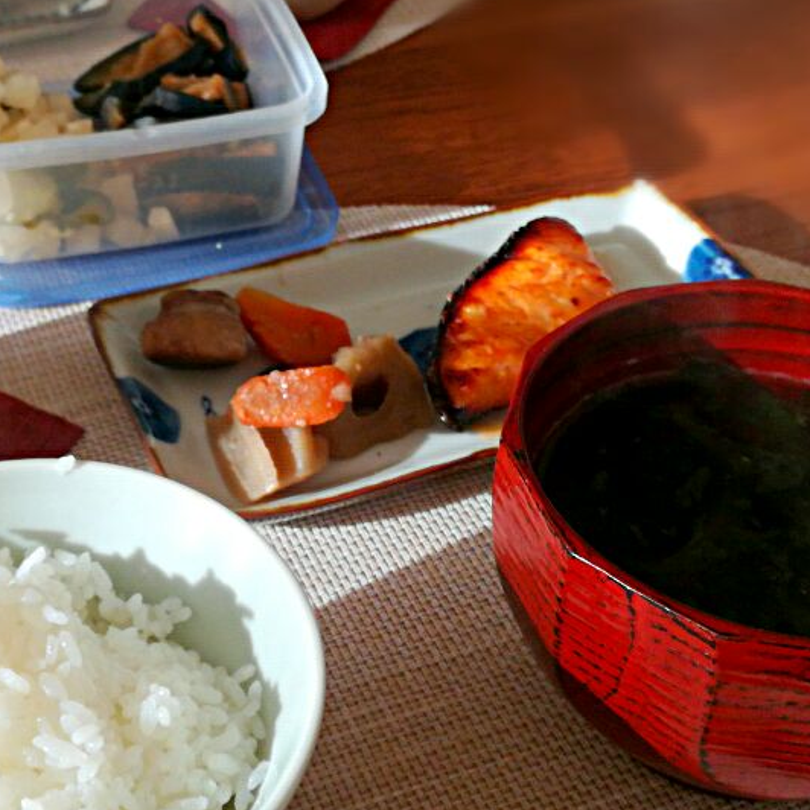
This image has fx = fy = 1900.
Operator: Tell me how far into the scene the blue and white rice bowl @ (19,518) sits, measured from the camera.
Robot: 16.6 inches
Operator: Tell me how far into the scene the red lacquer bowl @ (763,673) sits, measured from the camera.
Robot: 13.8 inches
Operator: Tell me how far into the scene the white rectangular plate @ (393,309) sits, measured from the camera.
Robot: 21.0 inches
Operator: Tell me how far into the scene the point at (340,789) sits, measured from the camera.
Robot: 16.2 inches
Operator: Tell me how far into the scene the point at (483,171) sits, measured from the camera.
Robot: 24.2 inches
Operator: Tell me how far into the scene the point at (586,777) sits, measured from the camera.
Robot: 16.2 inches
